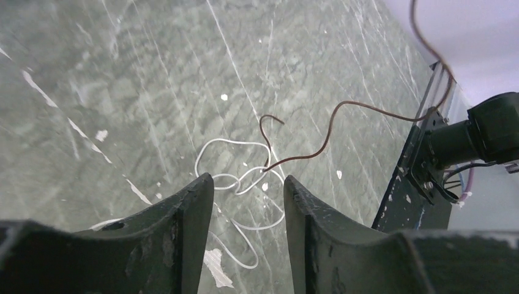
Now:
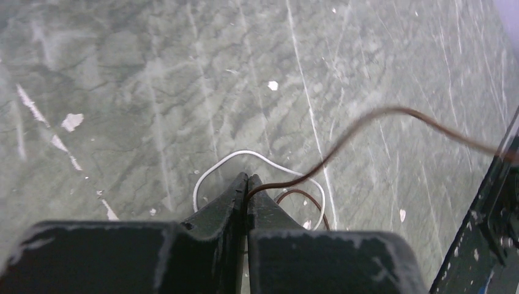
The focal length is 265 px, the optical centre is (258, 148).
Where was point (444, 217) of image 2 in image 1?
[375, 173]
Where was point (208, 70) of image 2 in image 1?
[178, 93]
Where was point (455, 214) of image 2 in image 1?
[384, 170]
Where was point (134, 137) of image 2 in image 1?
[140, 140]
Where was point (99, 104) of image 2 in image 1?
[115, 123]
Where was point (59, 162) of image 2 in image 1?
[98, 159]
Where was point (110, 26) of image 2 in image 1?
[114, 76]
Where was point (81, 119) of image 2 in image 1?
[106, 133]
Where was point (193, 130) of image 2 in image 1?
[175, 132]
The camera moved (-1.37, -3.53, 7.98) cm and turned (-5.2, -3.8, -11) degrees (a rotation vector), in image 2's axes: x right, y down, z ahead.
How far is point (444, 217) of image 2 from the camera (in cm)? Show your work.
In image 1: (375, 173)
Lens distortion: small
With the camera's turn undone = (375, 173) rotated by (5.2, 3.8, 11) degrees = (391, 173)
Disparity in x = 391 − 444 = -53 px
Pixels from centre = 391 − 258 = 133 px
Depth = (focal length × move right − pixels from centre × move ahead) / disparity = (265 × (-1.37) − 133 × 7.98) / (-53) = (-363.05 − 1061.34) / (-53) = -1424.39 / (-53) = 26.9 cm
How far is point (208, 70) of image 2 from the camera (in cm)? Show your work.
In image 1: (178, 93)
Lens distortion: small
With the camera's turn undone = (178, 93) rotated by (5.2, 3.8, 11) degrees = (209, 56)
Disparity in y = 56 − 70 = -14 px
Pixels from centre = 56 − 148 = -92 px
Depth = (focal length × move down − pixels from centre × move ahead) / disparity = (265 × (-3.53) − (-92) × 7.98) / (-14) = (-935.45 − (-734.16)) / (-14) = -201.29 / (-14) = 14.4 cm
